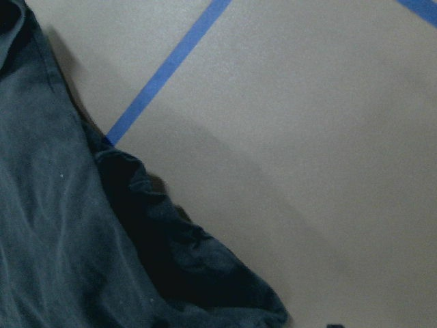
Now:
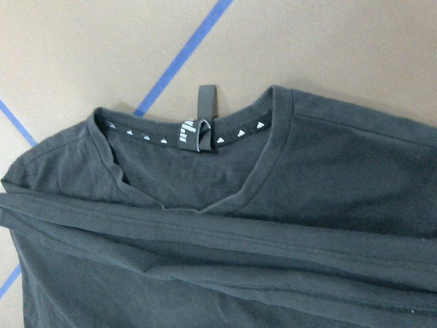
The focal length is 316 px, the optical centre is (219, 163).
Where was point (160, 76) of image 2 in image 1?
hidden
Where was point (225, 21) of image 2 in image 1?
[146, 117]
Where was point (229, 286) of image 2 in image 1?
out of view
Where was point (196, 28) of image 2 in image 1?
[109, 125]
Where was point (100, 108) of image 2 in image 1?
out of view
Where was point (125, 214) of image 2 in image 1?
out of view
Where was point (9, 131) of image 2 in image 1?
out of view
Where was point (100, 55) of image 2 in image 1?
out of view
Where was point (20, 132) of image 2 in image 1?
out of view
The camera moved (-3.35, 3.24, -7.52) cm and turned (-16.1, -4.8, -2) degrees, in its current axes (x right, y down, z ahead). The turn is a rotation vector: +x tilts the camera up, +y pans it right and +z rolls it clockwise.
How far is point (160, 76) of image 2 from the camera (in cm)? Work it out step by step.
In image 1: hidden, so can't triangulate
Estimated depth ~ 29.4 cm
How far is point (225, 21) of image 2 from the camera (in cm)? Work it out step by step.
In image 1: (146, 117)
Lens distortion: small
With the camera's turn undone = (146, 117) rotated by (16.1, 4.8, 2) degrees = (172, 19)
Parallax in x = 172 - 225 = -53 px
Pixels from centre = 172 - 219 = -47 px
Depth = (focal length * move right - pixels from centre * move ahead) / parallax = (316 * (-3.35) - (-47) * (-7.52)) / (-53) = (-1058.6 - 353.44) / (-53) = -1412.04 / (-53) = 26.6 cm
